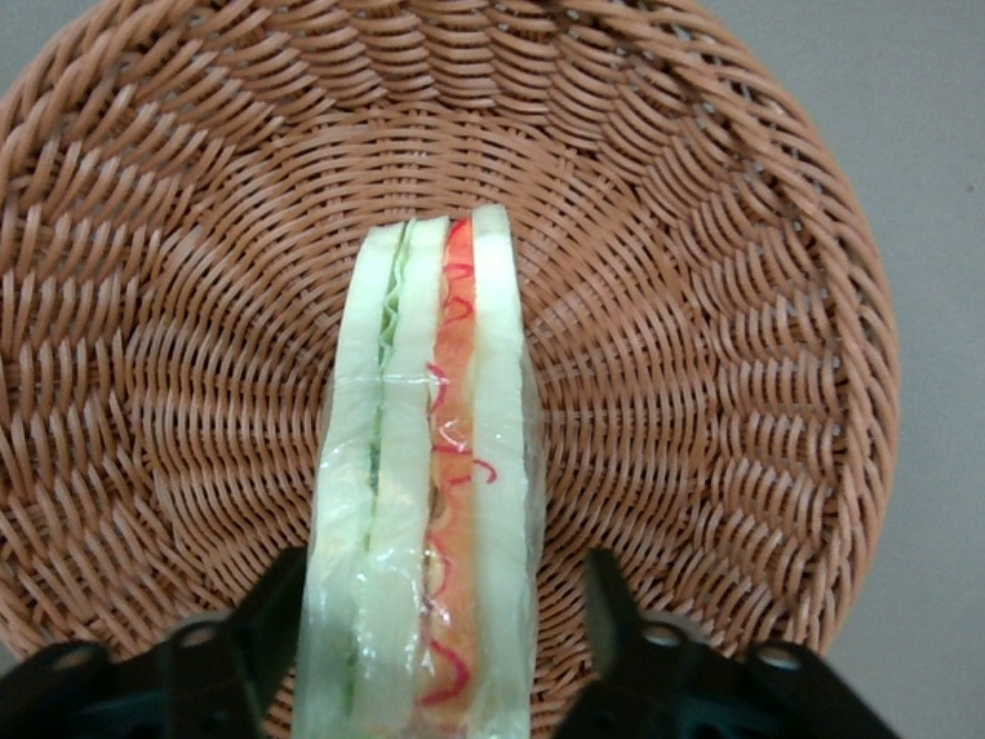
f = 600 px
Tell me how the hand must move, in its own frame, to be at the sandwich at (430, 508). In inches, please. 0.1 inches left, 1.1 inches up and 1.1 inches back to get there.
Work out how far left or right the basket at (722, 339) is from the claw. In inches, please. Something like 3.5 inches right.
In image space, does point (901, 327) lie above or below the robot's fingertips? Point (901, 327) appears above the robot's fingertips in the image.
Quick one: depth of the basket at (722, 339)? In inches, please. I'd estimate 8.1 inches.
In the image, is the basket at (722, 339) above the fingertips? Yes.
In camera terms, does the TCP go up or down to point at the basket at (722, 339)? The gripper should go up.
